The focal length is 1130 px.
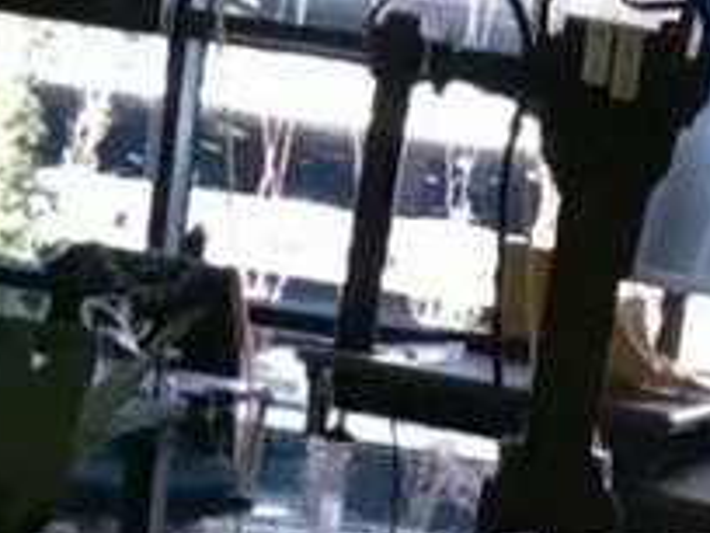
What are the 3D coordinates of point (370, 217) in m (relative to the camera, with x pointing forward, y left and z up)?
(1.354, -0.024, 0.054)

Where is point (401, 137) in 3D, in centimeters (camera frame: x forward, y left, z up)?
(137.1, -6.2, 14.9)

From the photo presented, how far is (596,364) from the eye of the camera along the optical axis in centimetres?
60.9

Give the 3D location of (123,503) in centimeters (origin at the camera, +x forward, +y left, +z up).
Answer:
(240.0, 45.3, -48.3)

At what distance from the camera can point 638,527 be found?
3.532 feet

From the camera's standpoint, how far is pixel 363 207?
4.477 ft

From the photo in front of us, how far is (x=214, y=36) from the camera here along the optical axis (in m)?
3.66

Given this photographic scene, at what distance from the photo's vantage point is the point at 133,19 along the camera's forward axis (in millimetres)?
3681

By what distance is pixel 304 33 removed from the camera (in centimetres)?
360.5

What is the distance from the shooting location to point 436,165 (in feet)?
10.20

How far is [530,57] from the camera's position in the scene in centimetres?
55.3

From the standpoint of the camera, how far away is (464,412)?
48.22 inches
